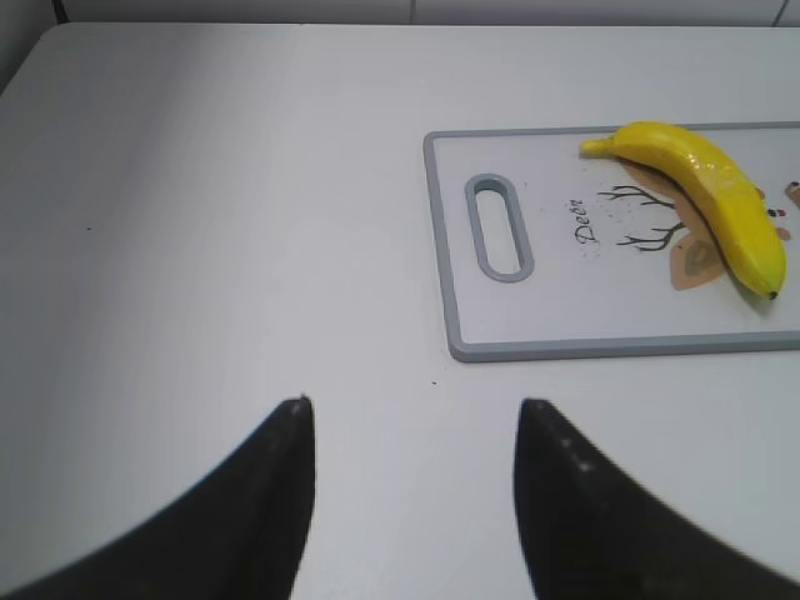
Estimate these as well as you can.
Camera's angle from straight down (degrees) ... 37
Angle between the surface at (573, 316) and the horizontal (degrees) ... 0
